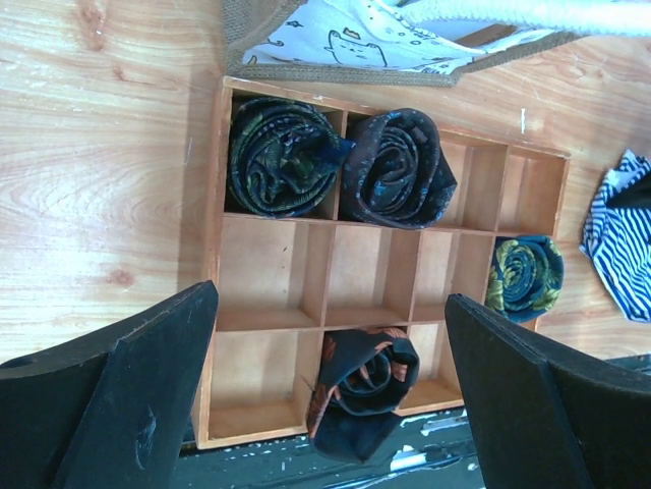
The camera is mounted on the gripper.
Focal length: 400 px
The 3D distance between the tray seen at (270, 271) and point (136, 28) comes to 19.9 centimeters.
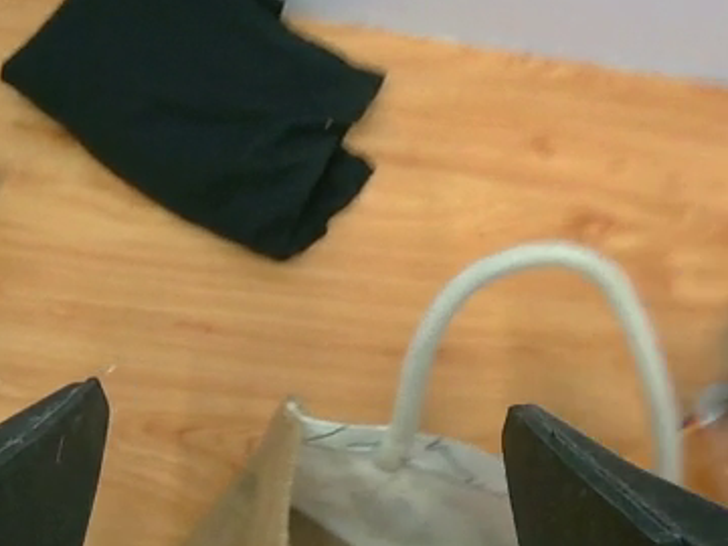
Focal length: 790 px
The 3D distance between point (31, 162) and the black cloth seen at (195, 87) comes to 11.8 centimeters.
